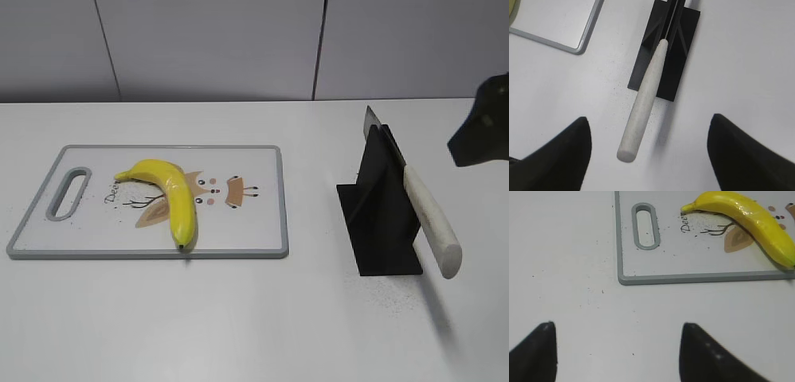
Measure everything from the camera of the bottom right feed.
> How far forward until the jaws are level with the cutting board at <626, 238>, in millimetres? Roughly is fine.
353
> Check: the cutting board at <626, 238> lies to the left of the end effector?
no
